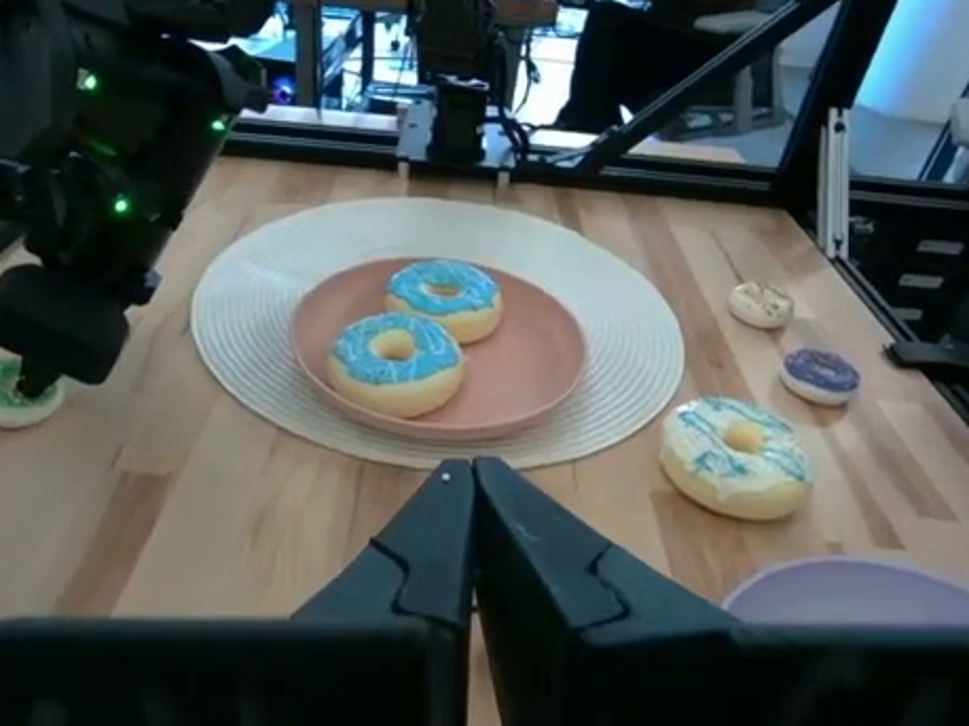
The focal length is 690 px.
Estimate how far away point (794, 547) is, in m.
0.362
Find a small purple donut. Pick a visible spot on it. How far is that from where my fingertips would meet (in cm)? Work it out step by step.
Where the fingertips would meet: pixel (476, 492), depth: about 11.0 cm
Small purple donut: pixel (815, 367), depth: about 47.3 cm
Ahead = object depth - fingertip depth = 47.3 - 11.0 = 36.3 cm
Right of the fingertips: about 26.9 cm
Down from the fingertips: about -2.3 cm
Distance = sqrt(ahead^2 + right^2 + down^2) = sqrt(36.3^2 + 26.9^2 + (-2.3)^2) = 45.2 cm
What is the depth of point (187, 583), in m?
0.321
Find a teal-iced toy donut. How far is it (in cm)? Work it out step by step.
Position in the image: (443, 291)
Opposite edges: (398, 272), (500, 320)
Size in the image = sqrt((500 - 398)^2 + (320 - 272)^2) = 113 px
Actual size: about 8.2 cm
Depth = focal length * actual size / size in the image = 690 * 8.2 / 113 = 50.1 cm
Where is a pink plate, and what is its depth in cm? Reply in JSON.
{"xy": [523, 367], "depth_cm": 46.0}
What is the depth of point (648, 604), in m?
0.061
